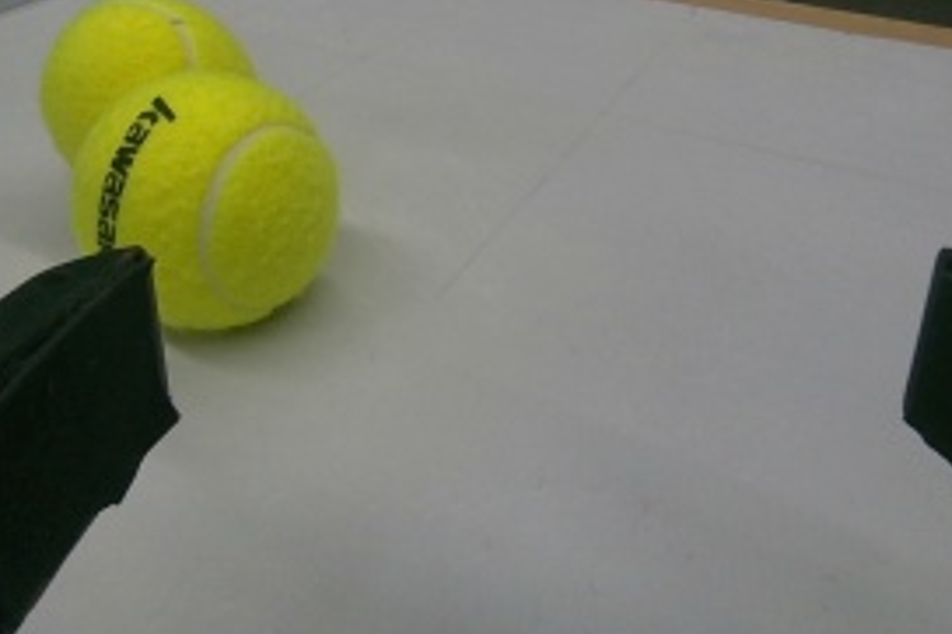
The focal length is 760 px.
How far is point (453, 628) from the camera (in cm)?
14.3
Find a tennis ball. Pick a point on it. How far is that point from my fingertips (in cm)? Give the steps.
Where the fingertips would meet: at (531, 296), depth ~ 11.2 cm
Tennis ball: at (208, 173), depth ~ 17.0 cm
Ahead = object depth - fingertip depth = 17.0 - 11.2 = 5.8 cm
Right of the fingertips ~ -6.8 cm
Down from the fingertips ~ -2.4 cm
Distance = sqrt(ahead**2 + right**2 + down**2) = sqrt(5.8**2 + (-6.8)**2 + (-2.4)**2) = 9.3 cm
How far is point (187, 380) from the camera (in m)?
0.19
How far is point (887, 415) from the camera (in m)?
0.19
